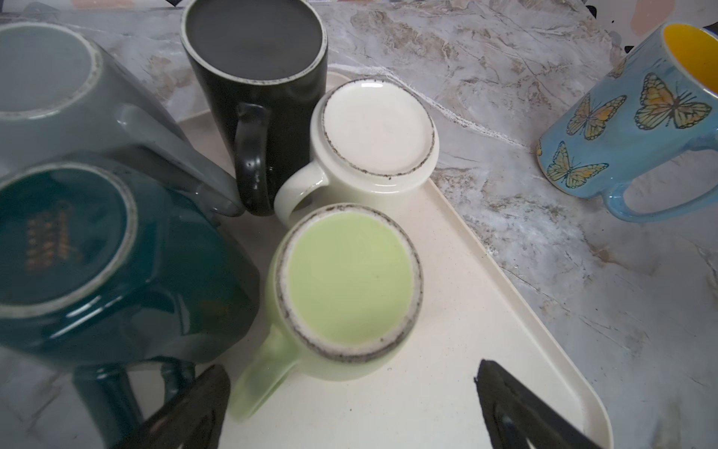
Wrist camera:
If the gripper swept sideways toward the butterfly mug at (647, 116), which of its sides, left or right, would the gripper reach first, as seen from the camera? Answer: left
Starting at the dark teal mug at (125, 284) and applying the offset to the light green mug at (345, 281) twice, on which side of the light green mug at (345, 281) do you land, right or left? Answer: right
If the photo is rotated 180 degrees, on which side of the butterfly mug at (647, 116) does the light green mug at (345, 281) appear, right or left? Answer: right
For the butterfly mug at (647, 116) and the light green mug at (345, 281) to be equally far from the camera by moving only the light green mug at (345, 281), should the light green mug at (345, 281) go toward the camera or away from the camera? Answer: away from the camera
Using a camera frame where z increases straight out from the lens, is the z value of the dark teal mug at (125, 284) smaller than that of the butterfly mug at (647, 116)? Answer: yes
